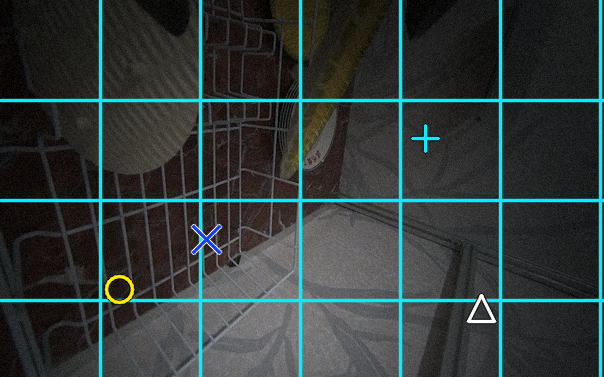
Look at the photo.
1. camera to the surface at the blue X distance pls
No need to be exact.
About 44 cm.
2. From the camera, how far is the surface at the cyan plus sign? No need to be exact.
About 73 cm.
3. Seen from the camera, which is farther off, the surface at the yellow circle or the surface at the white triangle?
The surface at the white triangle.
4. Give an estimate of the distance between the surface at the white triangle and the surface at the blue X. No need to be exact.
About 55 cm.
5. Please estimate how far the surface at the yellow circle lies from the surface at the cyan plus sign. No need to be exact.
About 75 cm.
